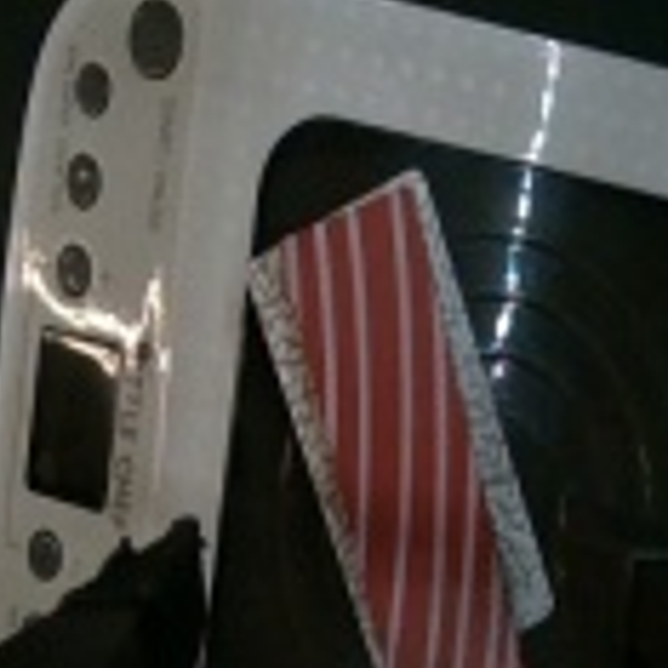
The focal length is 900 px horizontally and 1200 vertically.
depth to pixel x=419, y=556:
16.8 cm
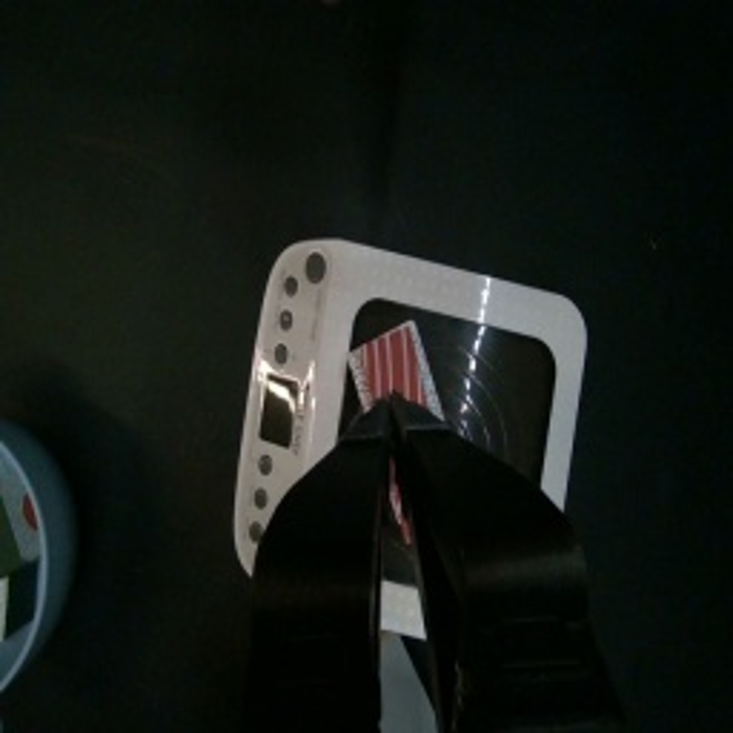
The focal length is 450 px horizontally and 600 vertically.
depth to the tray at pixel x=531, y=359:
24.8 cm
